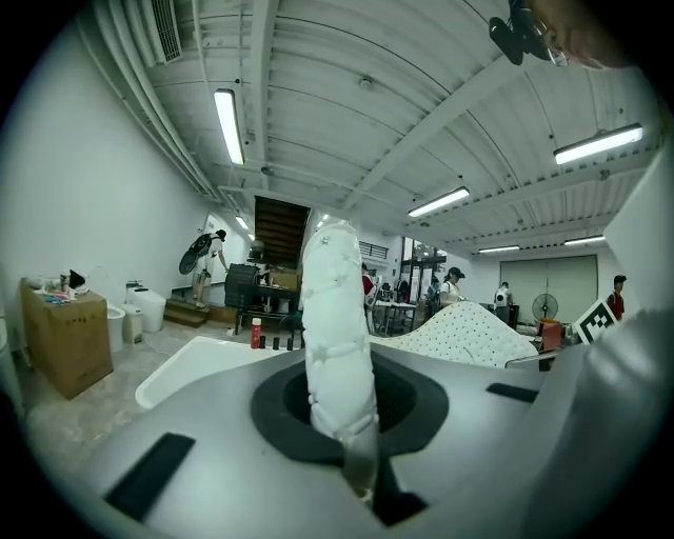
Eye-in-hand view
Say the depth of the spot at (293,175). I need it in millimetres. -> 2553 mm.
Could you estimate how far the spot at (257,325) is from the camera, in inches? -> 37.8 in.
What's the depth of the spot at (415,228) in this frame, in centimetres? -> 395.5 cm.
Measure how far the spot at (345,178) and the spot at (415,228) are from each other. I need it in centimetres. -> 245.8 cm.
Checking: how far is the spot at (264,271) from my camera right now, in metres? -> 3.426 m.
